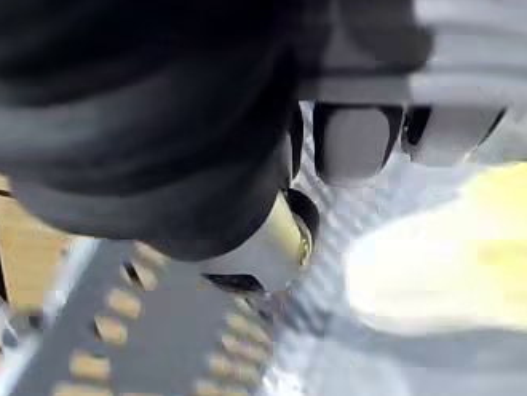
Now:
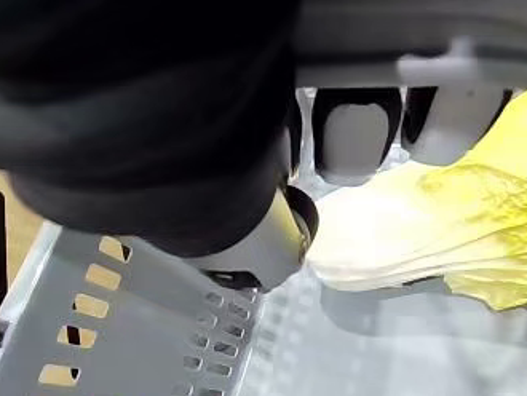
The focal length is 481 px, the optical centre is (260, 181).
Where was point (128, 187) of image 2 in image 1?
on the gripper
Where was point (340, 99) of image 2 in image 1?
on the gripper
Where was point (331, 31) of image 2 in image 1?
on the gripper
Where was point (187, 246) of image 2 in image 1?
on the gripper
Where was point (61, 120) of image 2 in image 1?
on the gripper
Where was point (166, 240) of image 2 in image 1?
on the gripper
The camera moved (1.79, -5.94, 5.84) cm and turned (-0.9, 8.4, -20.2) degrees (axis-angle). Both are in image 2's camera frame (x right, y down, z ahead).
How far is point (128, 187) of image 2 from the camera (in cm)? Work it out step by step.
Match in image 1: it moves with the camera, so can't triangulate
Estimated depth: about 6.5 cm
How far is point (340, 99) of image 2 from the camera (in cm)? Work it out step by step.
Match in image 1: it moves with the camera, so can't triangulate
Estimated depth: about 8.9 cm
